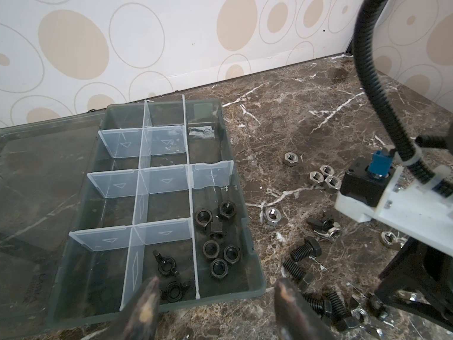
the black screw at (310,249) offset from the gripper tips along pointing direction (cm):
11.8
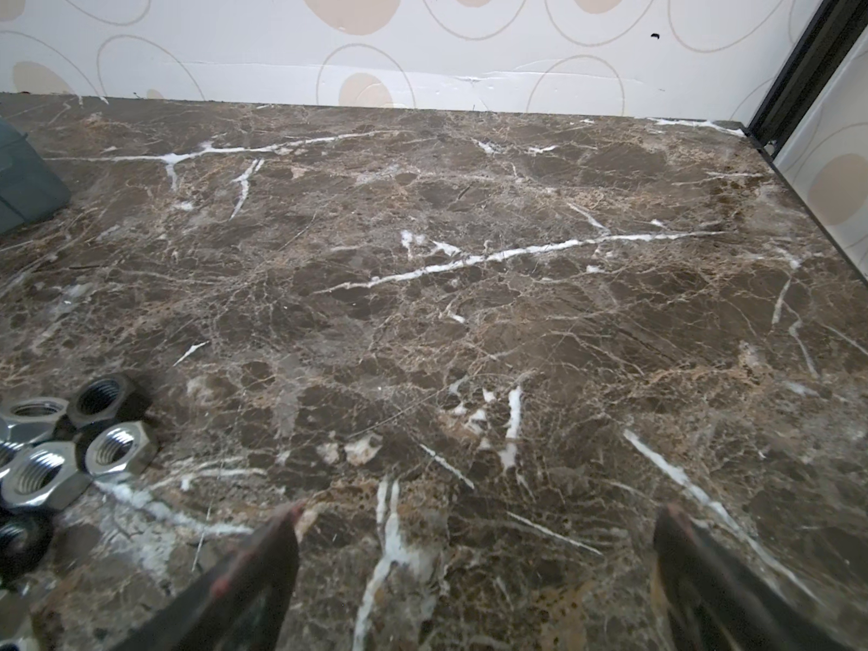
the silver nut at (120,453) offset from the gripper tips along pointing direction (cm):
5.5
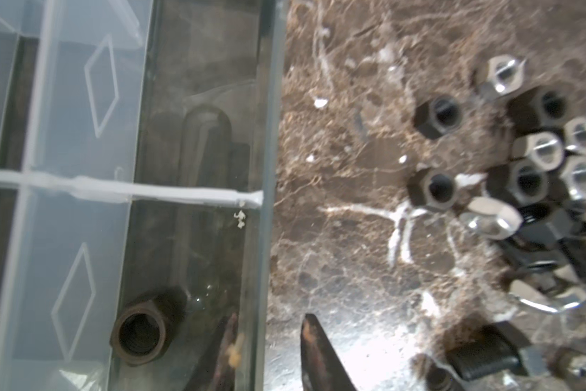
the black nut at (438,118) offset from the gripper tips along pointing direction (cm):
7.6
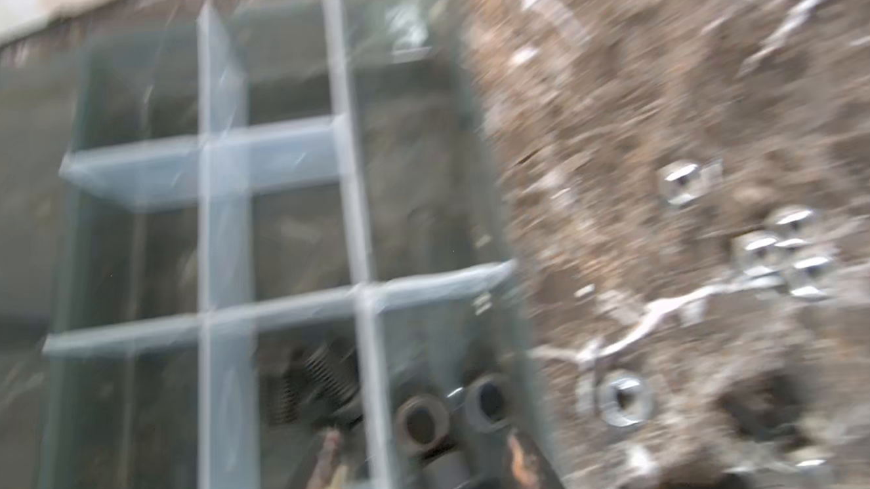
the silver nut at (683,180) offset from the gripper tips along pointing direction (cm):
16.6
